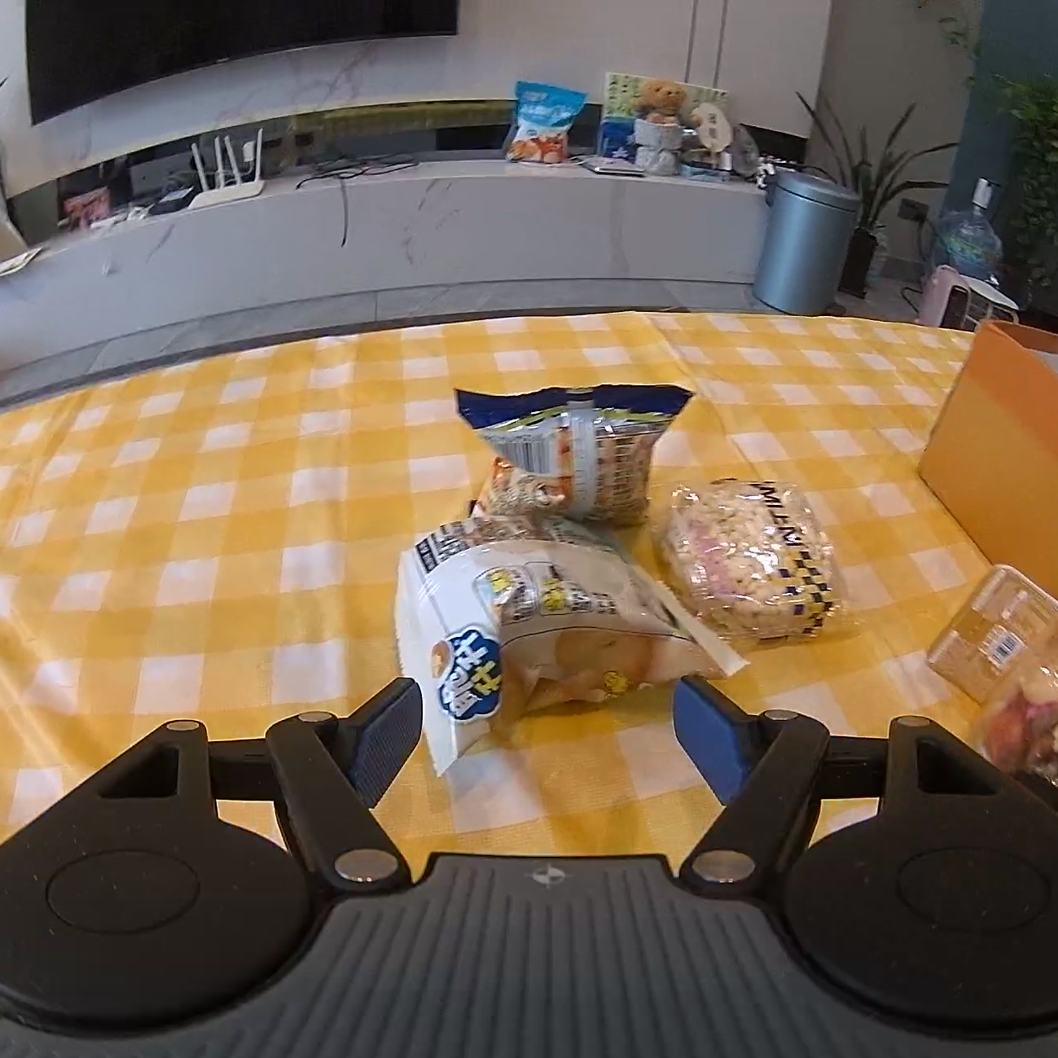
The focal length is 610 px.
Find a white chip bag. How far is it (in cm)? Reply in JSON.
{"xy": [545, 628], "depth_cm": 18.9}
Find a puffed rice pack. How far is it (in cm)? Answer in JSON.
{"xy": [752, 563], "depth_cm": 24.2}
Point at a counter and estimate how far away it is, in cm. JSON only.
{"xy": [138, 506], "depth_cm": 27.3}
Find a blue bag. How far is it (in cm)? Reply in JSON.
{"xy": [573, 457], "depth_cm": 21.5}
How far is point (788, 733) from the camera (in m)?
0.09
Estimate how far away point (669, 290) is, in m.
1.55
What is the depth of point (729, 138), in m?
1.46
